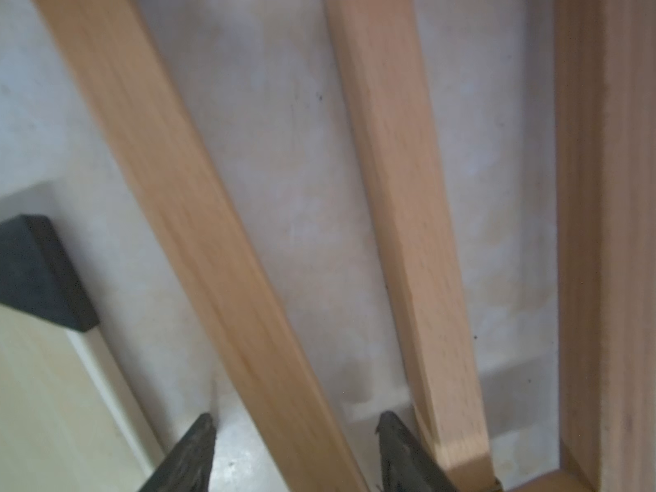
The spot at pixel <124, 23> is at a depth of 6.0 centimeters.
The spot at pixel <111, 281> sits 7.8 centimeters from the camera.
Straight-line distance, the spot at pixel <66, 446> to the spot at pixel <87, 336>: 3.5 centimeters.
Measured from the camera, the farther of the spot at pixel <87, 336> and the spot at pixel <586, 424> is the spot at pixel <586, 424>.
